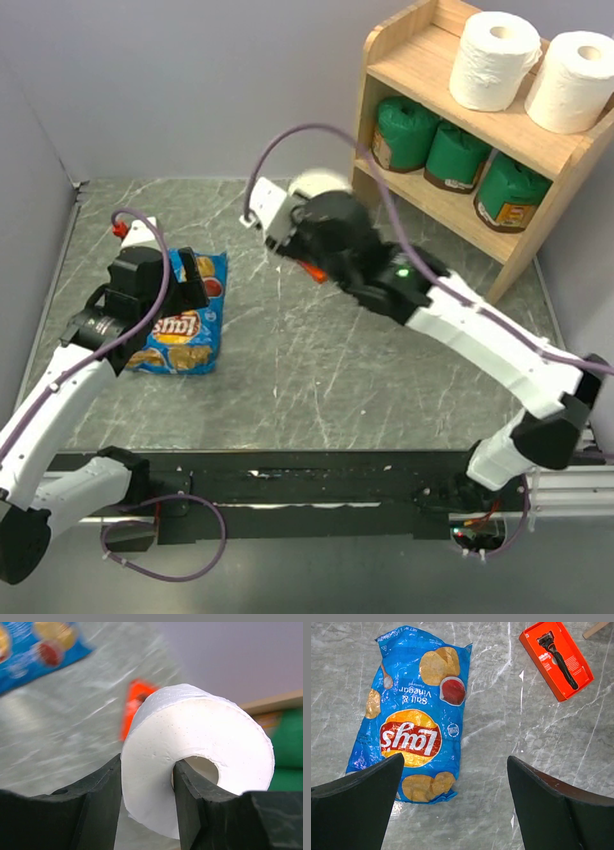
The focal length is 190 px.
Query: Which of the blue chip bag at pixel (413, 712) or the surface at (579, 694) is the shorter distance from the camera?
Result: The blue chip bag at pixel (413, 712)
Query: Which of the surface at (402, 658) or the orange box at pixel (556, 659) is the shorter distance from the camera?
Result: The surface at (402, 658)
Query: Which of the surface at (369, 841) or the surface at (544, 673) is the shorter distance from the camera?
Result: The surface at (369, 841)
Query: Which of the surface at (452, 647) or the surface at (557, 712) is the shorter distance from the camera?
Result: The surface at (452, 647)
